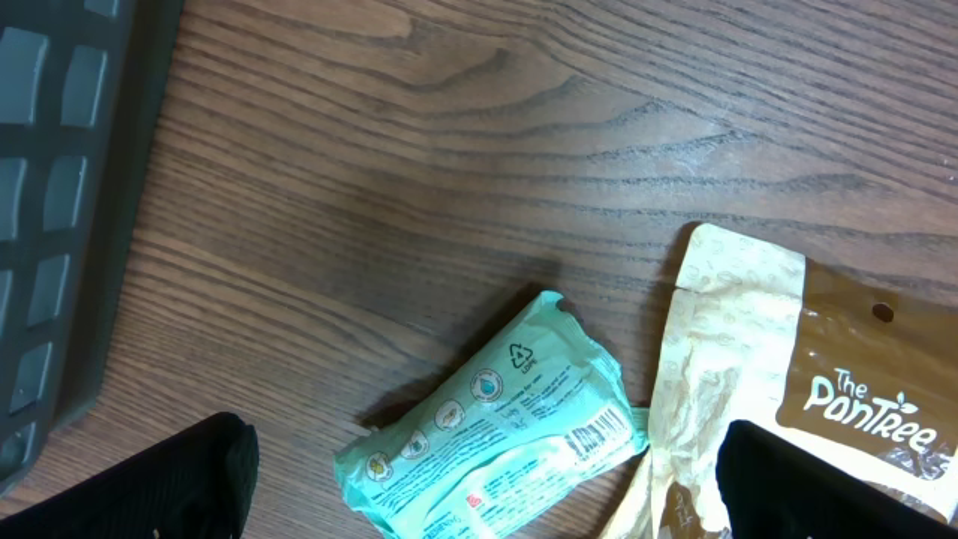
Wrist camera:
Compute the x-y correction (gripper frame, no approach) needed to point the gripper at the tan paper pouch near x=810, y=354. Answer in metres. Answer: 0.118 m to the right, 0.030 m down
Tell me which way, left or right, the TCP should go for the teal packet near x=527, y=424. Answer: Right
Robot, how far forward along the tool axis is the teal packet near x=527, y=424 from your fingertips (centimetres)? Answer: 7.5 cm
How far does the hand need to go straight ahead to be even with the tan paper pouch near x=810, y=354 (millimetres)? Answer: 70 mm
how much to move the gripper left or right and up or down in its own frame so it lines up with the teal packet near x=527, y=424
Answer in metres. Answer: 0.019 m to the right, 0.067 m down
